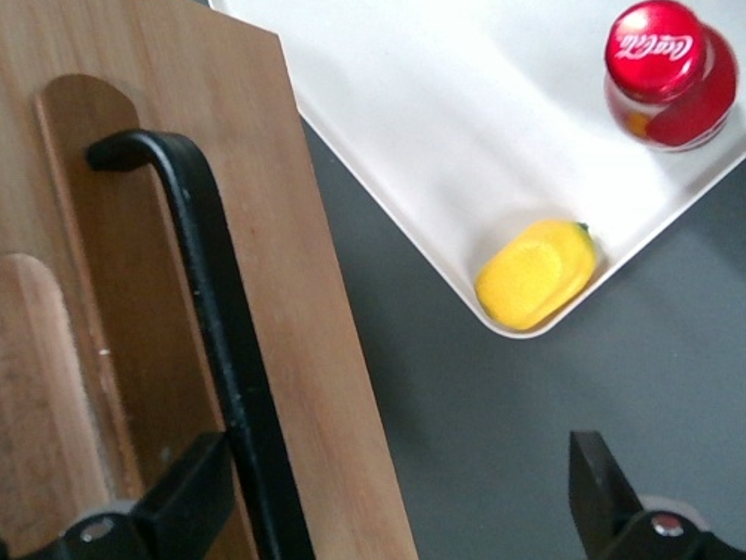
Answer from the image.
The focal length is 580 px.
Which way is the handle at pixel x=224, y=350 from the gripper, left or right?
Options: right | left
left
